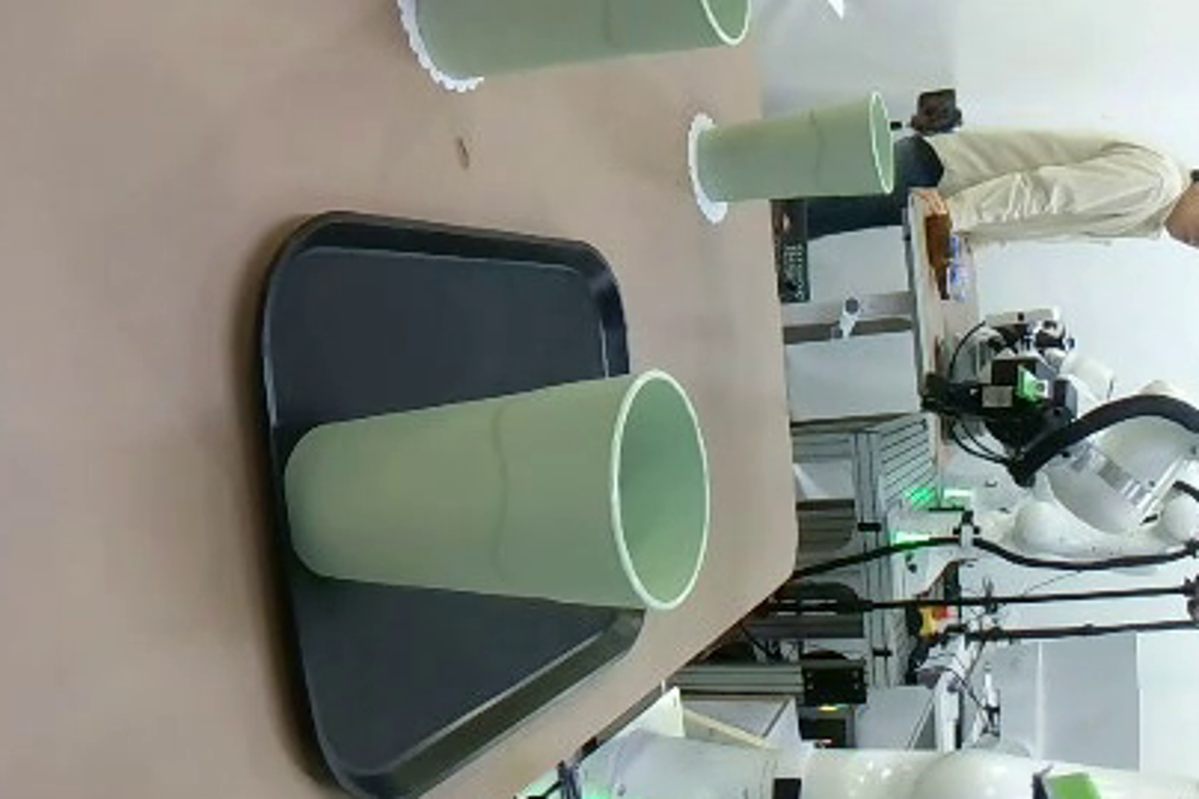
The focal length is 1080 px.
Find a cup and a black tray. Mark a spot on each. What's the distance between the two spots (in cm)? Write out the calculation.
Cup: pixel (568, 491), depth ≈ 35.4 cm
Black tray: pixel (390, 316), depth ≈ 49.3 cm
Difference in the image plane ≈ 13.4 cm
Depth difference = 49.3 - 35.4 = 13.9 cm
Distance = √(difference in the image plane² + depth difference²) = √(13.4² + 13.9²) = 19.3 cm
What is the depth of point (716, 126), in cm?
102.4
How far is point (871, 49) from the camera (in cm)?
337.7
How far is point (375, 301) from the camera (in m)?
0.480
